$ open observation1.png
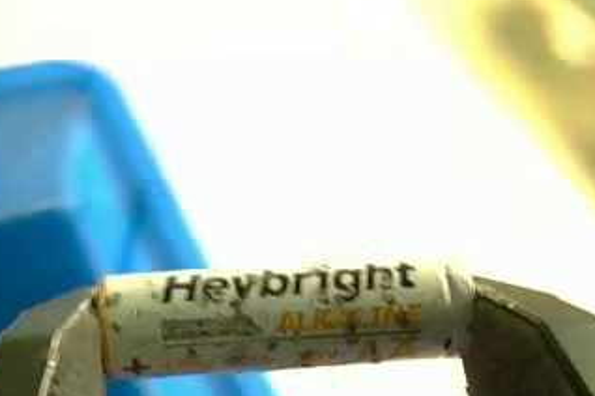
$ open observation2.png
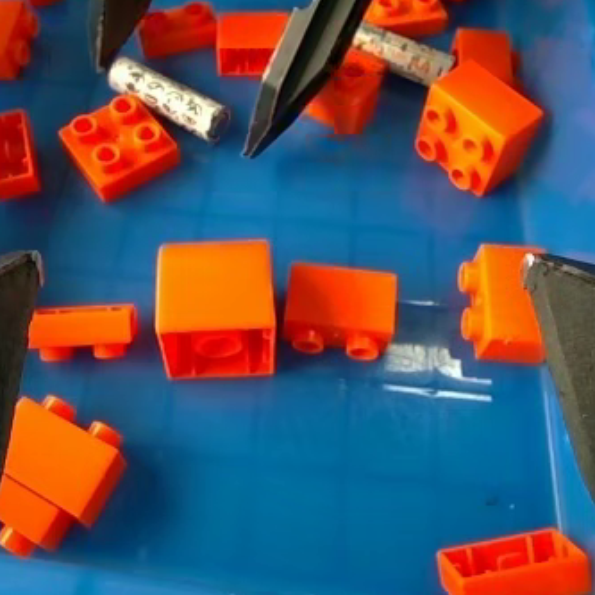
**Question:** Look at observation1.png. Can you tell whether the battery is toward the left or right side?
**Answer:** left

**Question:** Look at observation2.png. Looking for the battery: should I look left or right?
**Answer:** left

